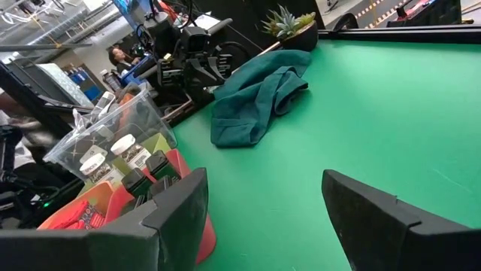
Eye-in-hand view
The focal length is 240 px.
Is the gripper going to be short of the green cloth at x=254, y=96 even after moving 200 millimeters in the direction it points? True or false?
True

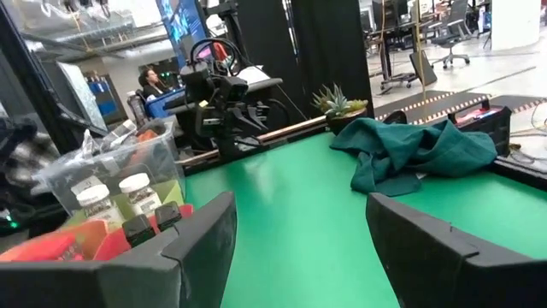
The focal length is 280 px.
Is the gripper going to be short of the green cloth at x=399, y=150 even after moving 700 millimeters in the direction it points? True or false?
False

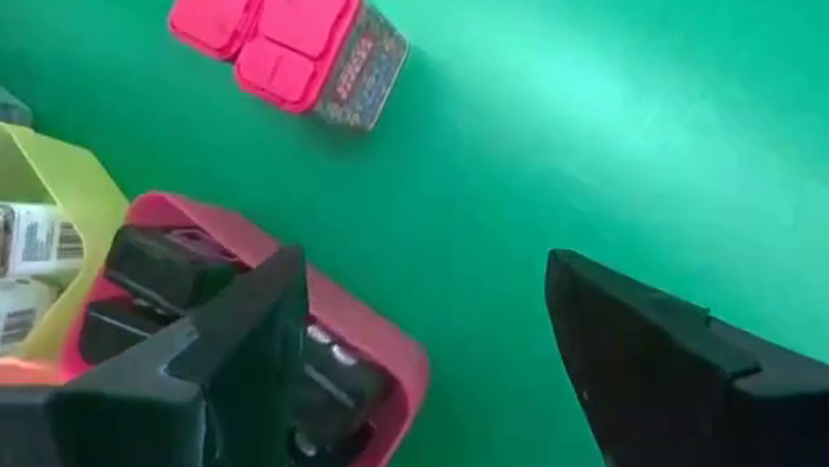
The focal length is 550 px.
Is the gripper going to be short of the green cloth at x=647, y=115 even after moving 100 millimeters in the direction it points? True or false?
True

